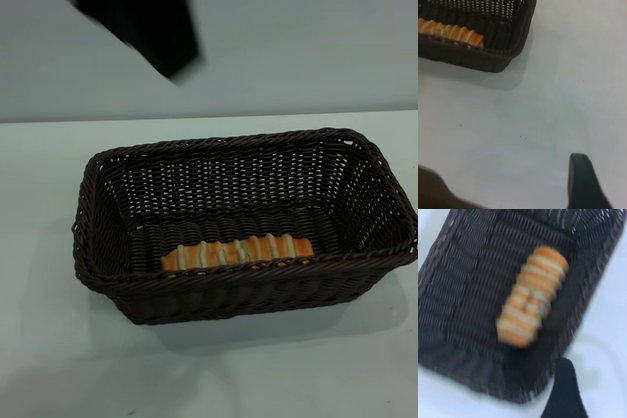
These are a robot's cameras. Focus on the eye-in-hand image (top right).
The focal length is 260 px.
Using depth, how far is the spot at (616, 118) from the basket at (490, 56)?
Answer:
roughly 25.7 cm
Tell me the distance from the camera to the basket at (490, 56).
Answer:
roughly 43.3 cm
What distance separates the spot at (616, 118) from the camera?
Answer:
roughly 49.7 cm
